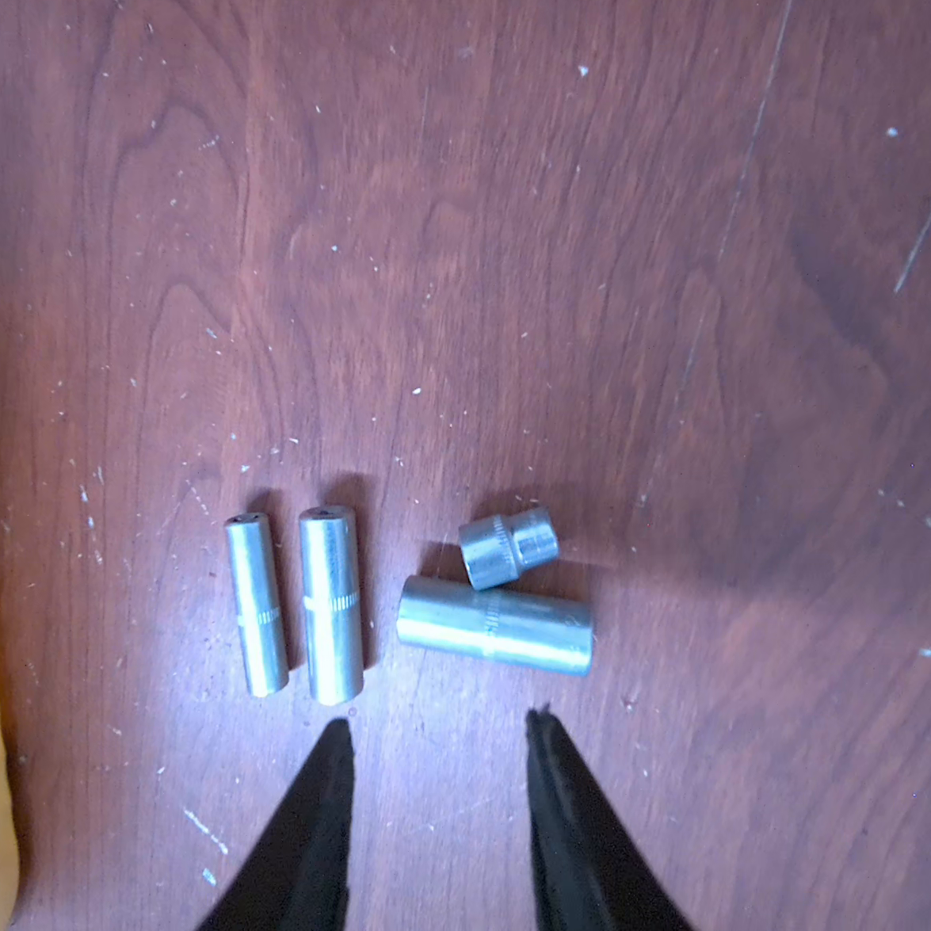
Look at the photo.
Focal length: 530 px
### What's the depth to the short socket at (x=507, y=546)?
12.6 centimetres

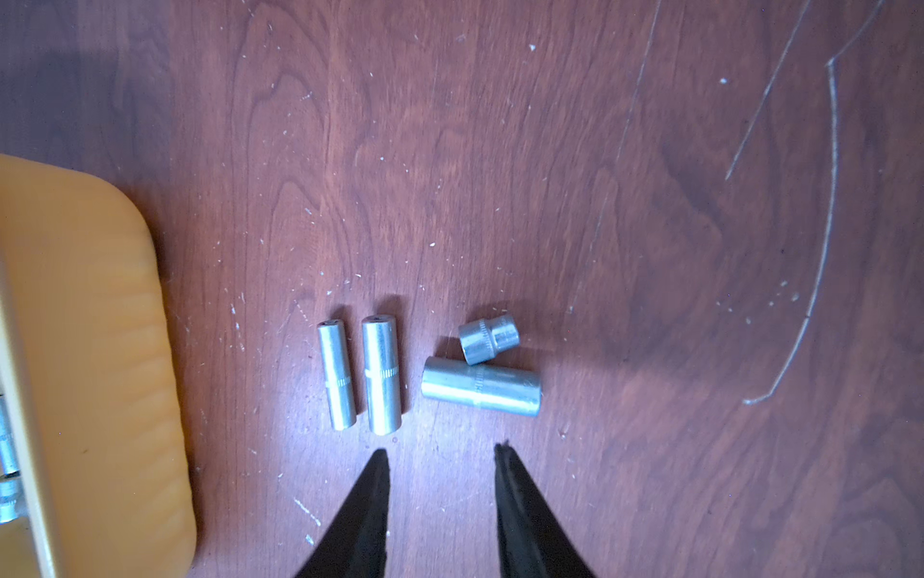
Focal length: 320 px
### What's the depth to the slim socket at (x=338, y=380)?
14.7 centimetres

